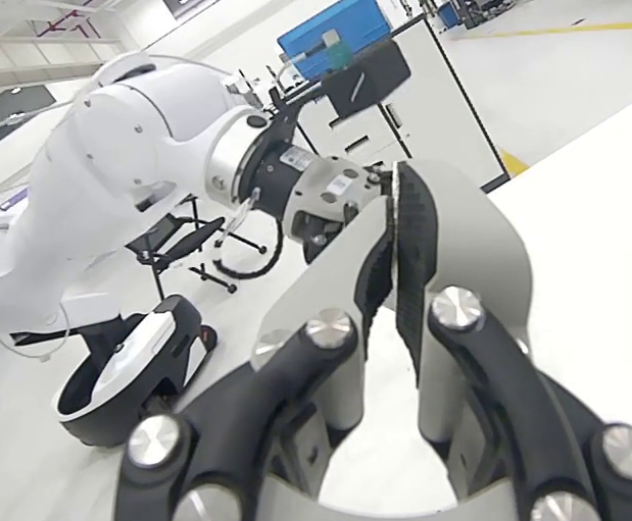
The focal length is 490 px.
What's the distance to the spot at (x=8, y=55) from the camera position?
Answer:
6.33 metres
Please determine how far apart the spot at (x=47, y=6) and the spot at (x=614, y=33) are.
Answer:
6.89 metres
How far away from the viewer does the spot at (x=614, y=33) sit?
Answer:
3.15 metres
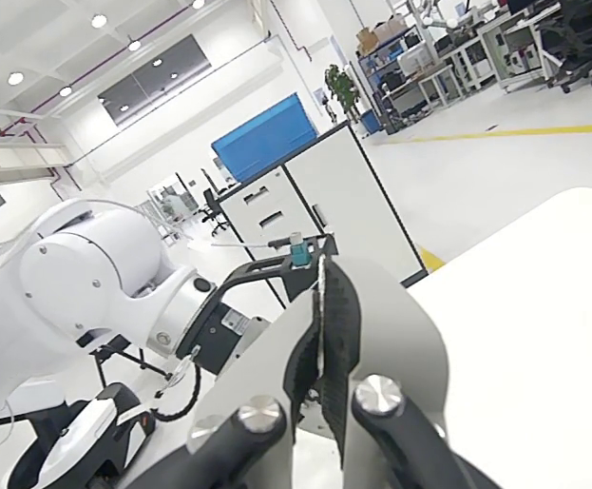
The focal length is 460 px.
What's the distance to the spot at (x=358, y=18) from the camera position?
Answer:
5.83 metres
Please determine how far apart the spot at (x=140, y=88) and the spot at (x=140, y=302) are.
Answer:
7.19 metres
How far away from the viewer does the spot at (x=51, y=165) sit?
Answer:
6.83 metres
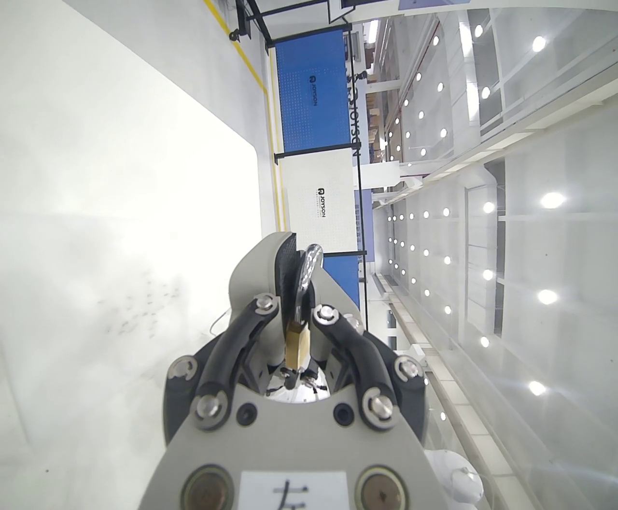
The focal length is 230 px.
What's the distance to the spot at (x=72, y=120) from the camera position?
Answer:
0.21 metres
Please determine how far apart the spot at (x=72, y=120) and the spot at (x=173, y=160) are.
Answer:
0.15 metres
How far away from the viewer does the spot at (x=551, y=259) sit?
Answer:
3.28 metres
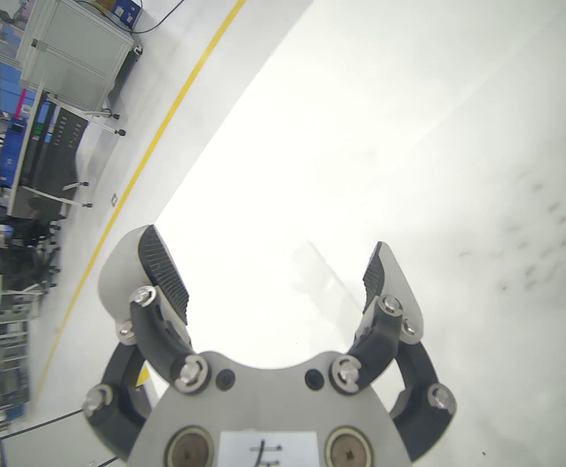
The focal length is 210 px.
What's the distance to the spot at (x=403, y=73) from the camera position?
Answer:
0.19 metres
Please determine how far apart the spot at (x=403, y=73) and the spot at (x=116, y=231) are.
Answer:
2.56 metres
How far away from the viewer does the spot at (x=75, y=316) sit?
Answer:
2.64 metres
